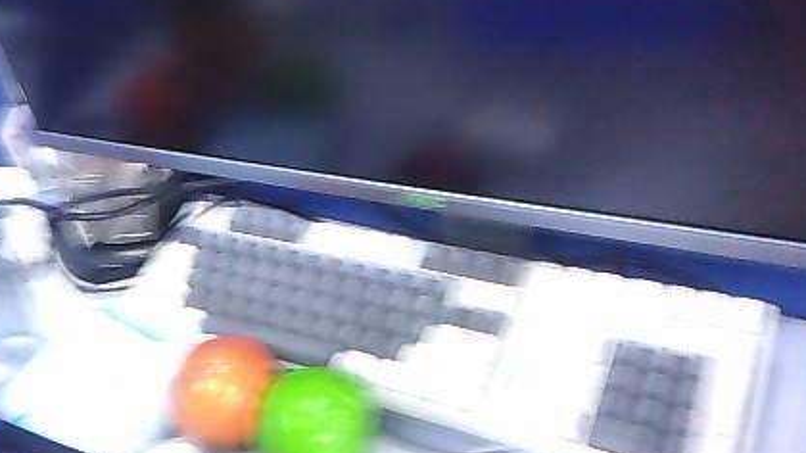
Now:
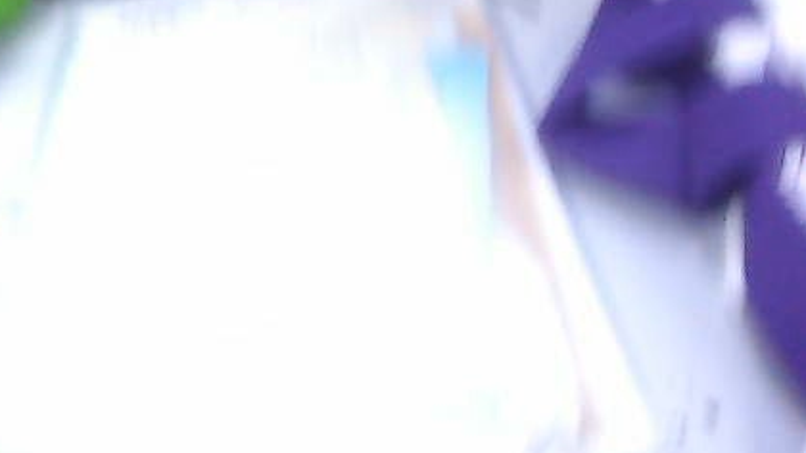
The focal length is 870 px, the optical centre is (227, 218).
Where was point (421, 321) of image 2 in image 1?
out of view
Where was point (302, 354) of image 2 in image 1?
out of view
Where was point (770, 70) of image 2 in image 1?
out of view
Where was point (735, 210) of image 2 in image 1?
out of view
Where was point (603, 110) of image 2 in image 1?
out of view
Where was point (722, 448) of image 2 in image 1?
out of view
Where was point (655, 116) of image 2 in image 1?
out of view
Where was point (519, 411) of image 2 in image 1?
out of view
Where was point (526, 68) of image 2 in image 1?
out of view
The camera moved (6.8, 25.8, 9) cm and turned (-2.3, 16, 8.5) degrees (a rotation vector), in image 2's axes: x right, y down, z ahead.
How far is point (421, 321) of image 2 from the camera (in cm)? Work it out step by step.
Match in image 1: out of view, so can't triangulate
Depth by eye ~ 29.1 cm
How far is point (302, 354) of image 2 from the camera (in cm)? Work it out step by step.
Match in image 1: out of view, so can't triangulate
Depth by eye ~ 28.7 cm
